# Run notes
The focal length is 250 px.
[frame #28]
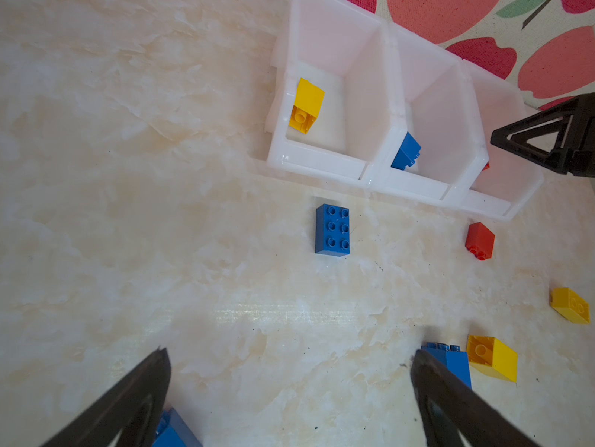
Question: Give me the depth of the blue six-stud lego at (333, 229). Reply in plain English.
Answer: The blue six-stud lego at (333, 229) appears at a camera distance of 261 mm.

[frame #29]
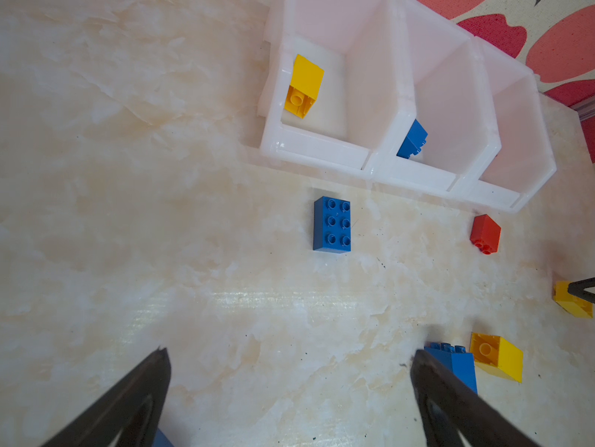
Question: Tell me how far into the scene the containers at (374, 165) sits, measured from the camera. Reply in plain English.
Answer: The containers at (374, 165) lies at roughly 251 mm from the camera.

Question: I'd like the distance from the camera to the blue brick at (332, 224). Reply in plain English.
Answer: The z-distance from the camera to the blue brick at (332, 224) is 240 mm.

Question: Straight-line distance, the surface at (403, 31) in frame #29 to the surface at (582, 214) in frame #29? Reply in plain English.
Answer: distance from the surface at (403, 31) in frame #29 to the surface at (582, 214) in frame #29 is roughly 524 mm

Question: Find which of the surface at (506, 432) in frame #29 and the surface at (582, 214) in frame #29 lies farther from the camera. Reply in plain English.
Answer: Between the surface at (506, 432) in frame #29 and the surface at (582, 214) in frame #29, the more distant from the lens is the surface at (582, 214) in frame #29.

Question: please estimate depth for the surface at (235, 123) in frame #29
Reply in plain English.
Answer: From where the picture was taken, the surface at (235, 123) in frame #29 is about 244 mm away.

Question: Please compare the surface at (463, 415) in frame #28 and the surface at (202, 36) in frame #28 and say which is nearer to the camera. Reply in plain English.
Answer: The surface at (463, 415) in frame #28 and the surface at (202, 36) in frame #28 differ in depth, and the closer of them is the surface at (463, 415) in frame #28.

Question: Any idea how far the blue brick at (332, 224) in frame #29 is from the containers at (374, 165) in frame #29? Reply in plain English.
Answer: The real-world distance between the blue brick at (332, 224) in frame #29 and the containers at (374, 165) in frame #29 is approximately 70 mm.

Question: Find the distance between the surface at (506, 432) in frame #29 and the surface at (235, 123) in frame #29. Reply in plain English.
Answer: As the crow flies, the surface at (506, 432) in frame #29 to the surface at (235, 123) in frame #29 is 255 mm.

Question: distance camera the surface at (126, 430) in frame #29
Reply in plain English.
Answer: Measured from the camera, the surface at (126, 430) in frame #29 is 74 mm away.

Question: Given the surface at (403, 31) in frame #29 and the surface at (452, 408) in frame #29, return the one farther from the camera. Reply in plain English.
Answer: From the camera's viewpoint, the farther of the surface at (403, 31) in frame #29 and the surface at (452, 408) in frame #29 is the surface at (403, 31) in frame #29.

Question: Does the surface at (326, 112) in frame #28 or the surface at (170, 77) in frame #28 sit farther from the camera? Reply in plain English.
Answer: Comparing the surface at (326, 112) in frame #28 with the surface at (170, 77) in frame #28, the object at greater depth is the surface at (326, 112) in frame #28.

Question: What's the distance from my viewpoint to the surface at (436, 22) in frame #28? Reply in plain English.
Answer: The camera is separated from the surface at (436, 22) in frame #28 by 437 mm.

